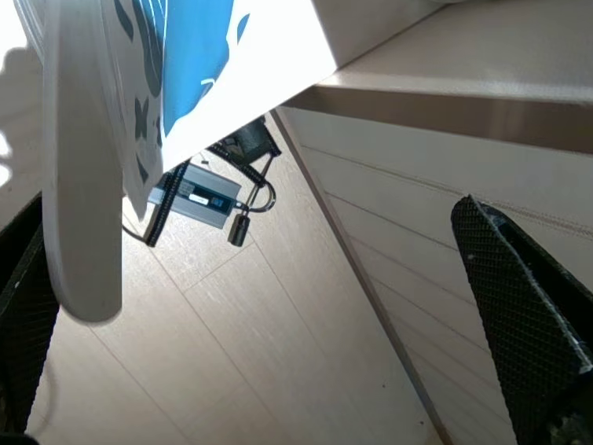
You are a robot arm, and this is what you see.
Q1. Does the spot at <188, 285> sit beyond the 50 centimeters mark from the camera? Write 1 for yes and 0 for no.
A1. 1

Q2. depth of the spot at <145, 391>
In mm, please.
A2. It's about 1179 millimeters away.

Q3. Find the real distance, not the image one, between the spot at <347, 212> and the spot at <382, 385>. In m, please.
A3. Around 0.658 meters.

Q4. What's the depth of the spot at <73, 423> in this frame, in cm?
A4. Maybe 111.3 centimeters.

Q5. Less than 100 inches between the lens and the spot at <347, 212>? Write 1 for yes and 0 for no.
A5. 1

